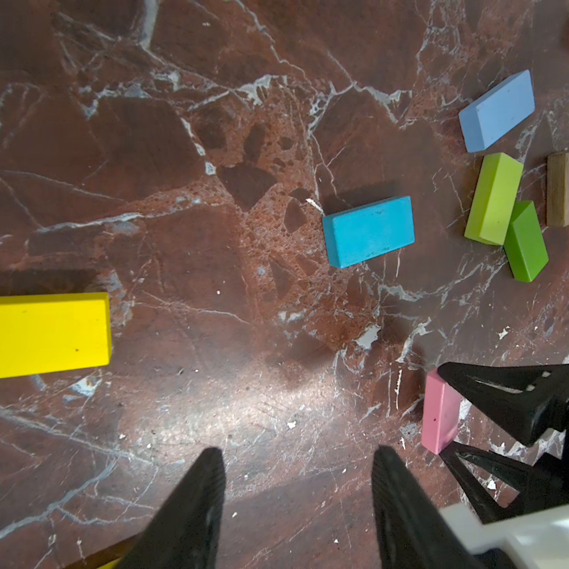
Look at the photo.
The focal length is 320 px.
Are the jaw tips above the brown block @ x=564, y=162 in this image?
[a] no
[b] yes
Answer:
a
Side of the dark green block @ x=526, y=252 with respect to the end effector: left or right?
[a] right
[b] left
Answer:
a
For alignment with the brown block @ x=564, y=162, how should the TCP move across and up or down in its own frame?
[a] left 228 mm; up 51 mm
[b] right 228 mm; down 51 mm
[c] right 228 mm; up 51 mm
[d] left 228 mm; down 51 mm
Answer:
c
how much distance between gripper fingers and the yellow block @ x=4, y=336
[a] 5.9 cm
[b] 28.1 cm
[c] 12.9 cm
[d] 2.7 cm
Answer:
c
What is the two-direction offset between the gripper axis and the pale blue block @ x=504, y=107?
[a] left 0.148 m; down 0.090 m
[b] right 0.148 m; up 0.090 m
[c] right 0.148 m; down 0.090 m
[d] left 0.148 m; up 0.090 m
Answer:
b
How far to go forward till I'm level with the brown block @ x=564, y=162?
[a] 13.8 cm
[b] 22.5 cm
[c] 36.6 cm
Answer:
b
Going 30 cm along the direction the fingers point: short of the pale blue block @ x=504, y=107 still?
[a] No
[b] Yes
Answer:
a
